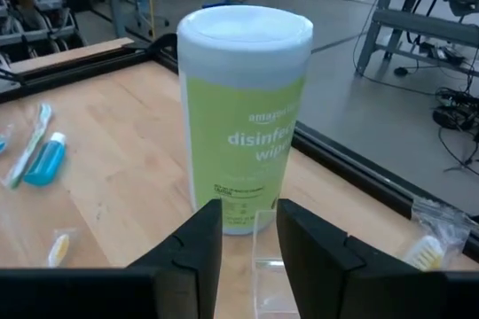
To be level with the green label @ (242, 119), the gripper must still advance 11.9cm.
